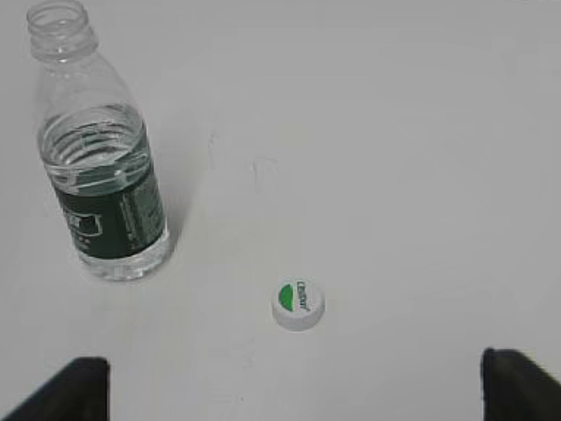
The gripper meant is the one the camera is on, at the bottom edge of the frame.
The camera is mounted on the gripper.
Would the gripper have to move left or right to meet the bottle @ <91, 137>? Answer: left
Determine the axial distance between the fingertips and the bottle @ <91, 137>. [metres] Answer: 0.270 m
